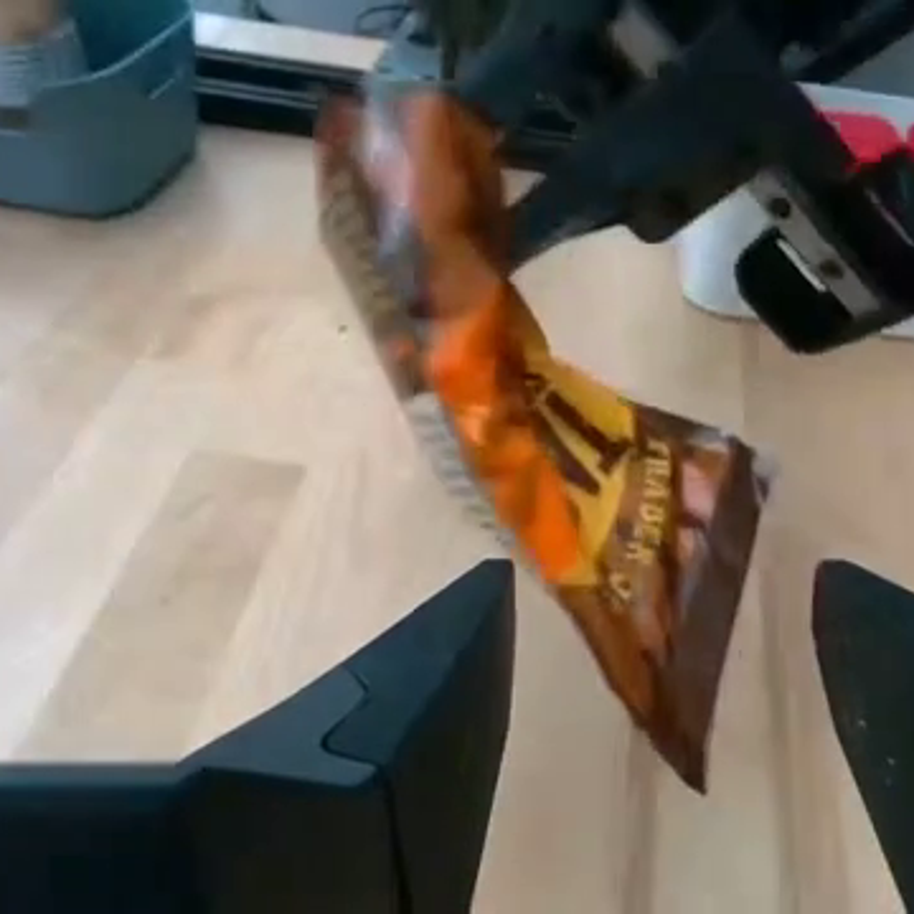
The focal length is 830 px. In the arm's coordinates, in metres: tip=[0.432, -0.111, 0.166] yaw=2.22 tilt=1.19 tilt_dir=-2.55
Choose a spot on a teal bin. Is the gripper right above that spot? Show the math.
Teal bin: at (77, 163)
Where the gripper would land: below the image
Offset right in the image ≈ -0.256 m
Offset up in the image ≈ 0.342 m
Image right, in the arm's axes = (cos(yaw), sin(yaw)) = (cos(2.22), sin(2.22)) = (-0.605, 0.797)
Image up, in the arm's axes = (-sin(yaw), cos(yaw)) = (-0.797, -0.605)
Move = offset right * image right + offset up * image up = -0.256 * (-0.605, 0.797) + 0.342 * (-0.797, -0.605) = (-0.118, -0.411) m
Target = tip + move = (0.432, -0.111) + (-0.118, -0.411) = (0.314, -0.522) m
Length of the move = sqrt((-0.118)^2 + (-0.411)^2) = 0.428 m
Lined up (within 0.02 m)? 0.428 >= 0.02, so no
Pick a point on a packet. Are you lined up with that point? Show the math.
Packet: at (618, 491)
Where the gripper would land: below the image
Offset right in the image ≈ -0.001 m
Offset up in the image ≈ 0.041 m
Image right, in the arm's axes = (cos(yaw), sin(yaw)) = (cos(2.22), sin(2.22)) = (-0.605, 0.797)
Image up, in the arm's axes = (-sin(yaw), cos(yaw)) = (-0.797, -0.605)
Move = offset right * image right + offset up * image up = -0.001 * (-0.605, 0.797) + 0.041 * (-0.797, -0.605) = (-0.032, -0.026) m
Target = tip + move = (0.432, -0.111) + (-0.032, -0.026) = (0.400, -0.137) m
Length of the move = sqrt((-0.032)^2 + (-0.026)^2) = 0.041 m
Lined up (within 0.02 m)? 0.041 >= 0.02, so no
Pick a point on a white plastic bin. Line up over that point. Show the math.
White plastic bin: at (709, 293)
Where the gripper would land: below the image
Offset right in the image ≈ 0.076 m
Offset up in the image ≈ 0.322 m
Image right, in the arm's axes = (cos(yaw), sin(yaw)) = (cos(2.22), sin(2.22)) = (-0.605, 0.797)
Image up, in the arm's axes = (-sin(yaw), cos(yaw)) = (-0.797, -0.605)
Move = offset right * image right + offset up * image up = 0.076 * (-0.605, 0.797) + 0.322 * (-0.797, -0.605) = (-0.303, -0.134) m
Target = tip + move = (0.432, -0.111) + (-0.303, -0.134) = (0.129, -0.245) m
Length of the move = sqrt((-0.303)^2 + (-0.134)^2) = 0.331 m
Already lined up (within 0.02 m)? 0.331 >= 0.02, so no
